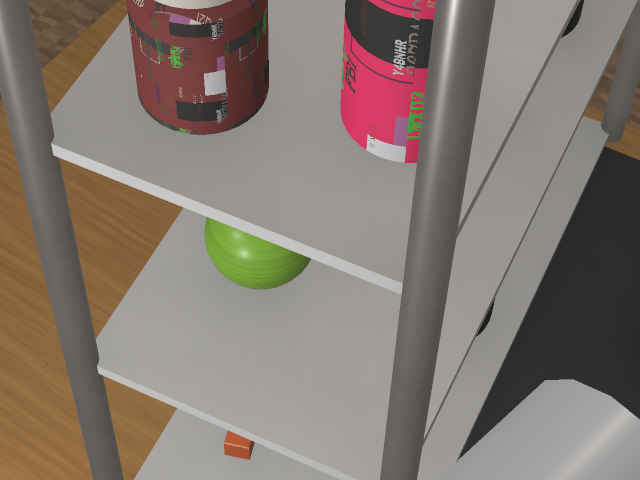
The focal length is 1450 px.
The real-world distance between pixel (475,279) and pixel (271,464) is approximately 24.7 cm.
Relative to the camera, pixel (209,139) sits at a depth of 70.3 cm.
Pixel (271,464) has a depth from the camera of 106.5 cm.
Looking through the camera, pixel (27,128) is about 68.2 cm away.
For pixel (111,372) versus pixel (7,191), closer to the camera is pixel (111,372).
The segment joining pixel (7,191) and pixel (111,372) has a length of 39.6 cm.
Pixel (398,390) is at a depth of 71.1 cm.
